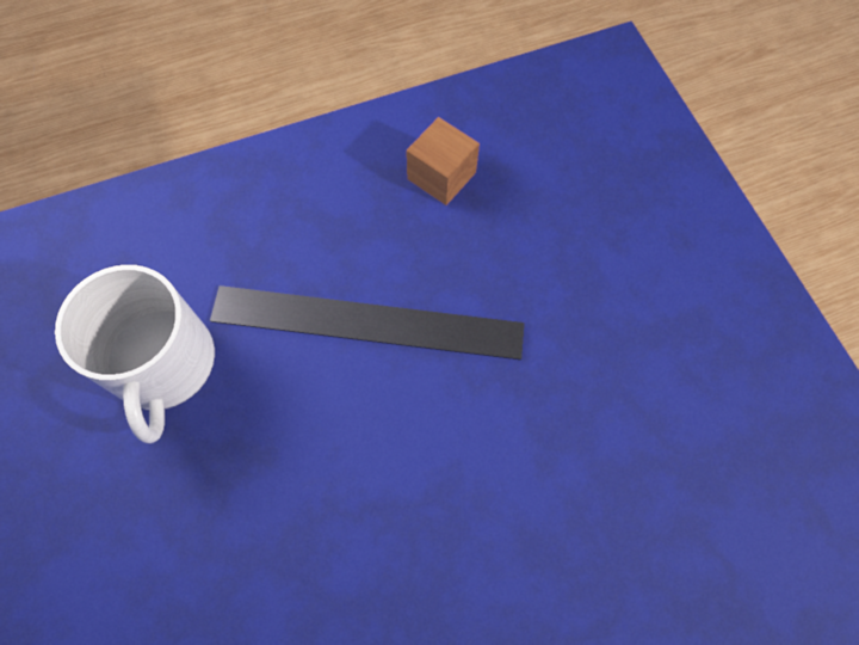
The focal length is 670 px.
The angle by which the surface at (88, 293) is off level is 90°.
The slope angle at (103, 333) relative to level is 90°.
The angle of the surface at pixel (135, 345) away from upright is 90°.
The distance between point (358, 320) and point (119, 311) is 187 mm.
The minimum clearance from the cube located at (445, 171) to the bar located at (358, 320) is 104 mm.
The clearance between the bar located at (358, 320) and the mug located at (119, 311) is 6 mm.
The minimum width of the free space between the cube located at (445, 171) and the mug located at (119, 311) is 219 mm.
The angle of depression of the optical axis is 68°.
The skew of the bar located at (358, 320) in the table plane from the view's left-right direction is 7°.
